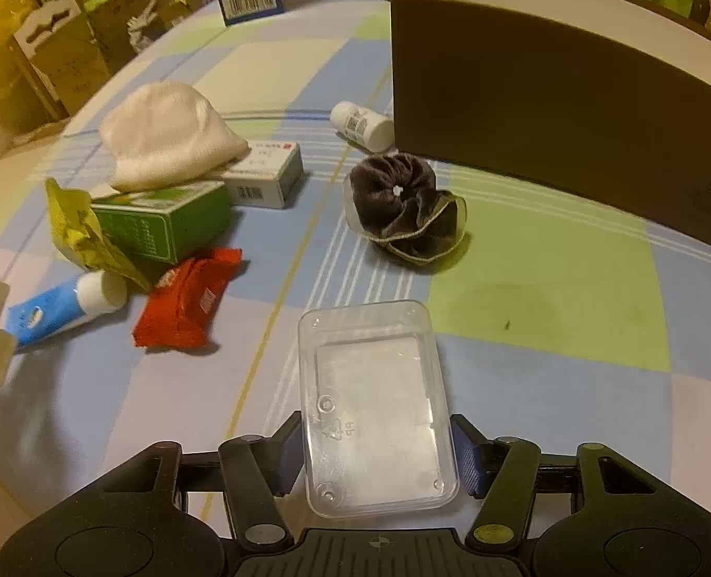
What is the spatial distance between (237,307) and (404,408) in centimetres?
11.8

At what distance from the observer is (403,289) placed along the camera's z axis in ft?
0.675

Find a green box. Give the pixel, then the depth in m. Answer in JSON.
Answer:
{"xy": [163, 223], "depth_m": 0.188}

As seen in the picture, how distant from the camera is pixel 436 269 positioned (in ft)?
0.691

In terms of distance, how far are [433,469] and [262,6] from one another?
24.14 inches

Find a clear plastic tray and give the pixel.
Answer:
(374,411)

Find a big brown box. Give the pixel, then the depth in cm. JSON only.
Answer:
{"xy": [562, 125], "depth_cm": 19.7}

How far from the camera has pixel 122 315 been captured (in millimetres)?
213

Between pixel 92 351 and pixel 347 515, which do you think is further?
pixel 92 351

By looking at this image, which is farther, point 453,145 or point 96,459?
point 453,145

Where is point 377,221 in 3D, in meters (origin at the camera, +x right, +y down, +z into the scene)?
(0.011, -0.034, 0.196)

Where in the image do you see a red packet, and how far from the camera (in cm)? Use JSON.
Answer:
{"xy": [187, 299], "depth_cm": 18.7}

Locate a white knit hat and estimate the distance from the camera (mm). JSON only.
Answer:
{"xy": [163, 132], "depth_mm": 213}

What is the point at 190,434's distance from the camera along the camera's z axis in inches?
6.72

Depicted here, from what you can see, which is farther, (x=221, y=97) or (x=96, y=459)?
(x=221, y=97)

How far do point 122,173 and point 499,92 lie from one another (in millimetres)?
232

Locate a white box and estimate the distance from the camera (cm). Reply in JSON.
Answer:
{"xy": [270, 174], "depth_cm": 22.8}

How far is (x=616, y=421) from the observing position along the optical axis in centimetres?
15.3

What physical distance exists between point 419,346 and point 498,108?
15.8 centimetres

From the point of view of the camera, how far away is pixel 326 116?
30.2cm

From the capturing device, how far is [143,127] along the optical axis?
210 millimetres

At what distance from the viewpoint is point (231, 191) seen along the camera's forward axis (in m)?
0.243

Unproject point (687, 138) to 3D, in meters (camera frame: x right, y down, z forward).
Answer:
(0.193, -0.097, 0.156)
